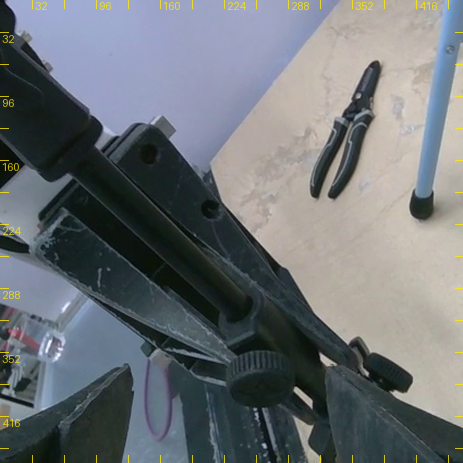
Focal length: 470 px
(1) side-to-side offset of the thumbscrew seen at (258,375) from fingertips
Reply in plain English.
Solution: From here, 0.9 cm to the right.
